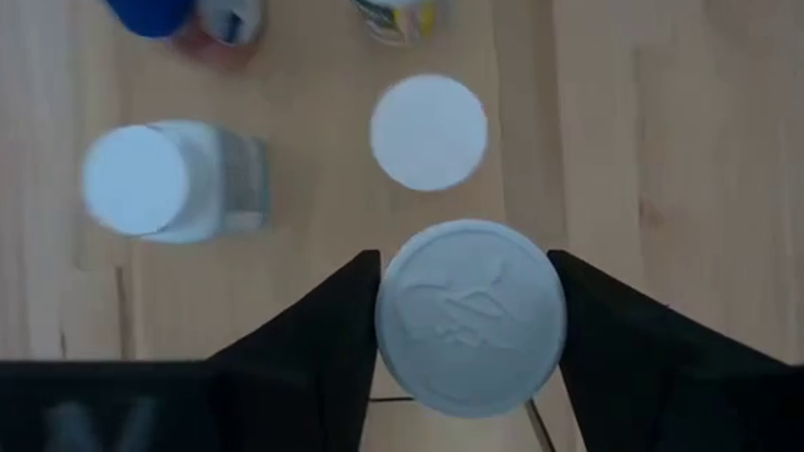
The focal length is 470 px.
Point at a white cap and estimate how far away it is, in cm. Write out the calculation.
Pixel: (427, 119)
Edge pixels: (371, 132), (487, 132)
Size in the image = 487 - 371 = 116 px
Physical size ≈ 4.4 cm
Distance from the camera = focal length × physical size / size in the image = 470 × 4.4 / 116 = 17.8 cm
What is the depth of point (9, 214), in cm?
29.4
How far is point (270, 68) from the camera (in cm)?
24.6
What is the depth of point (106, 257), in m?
0.293
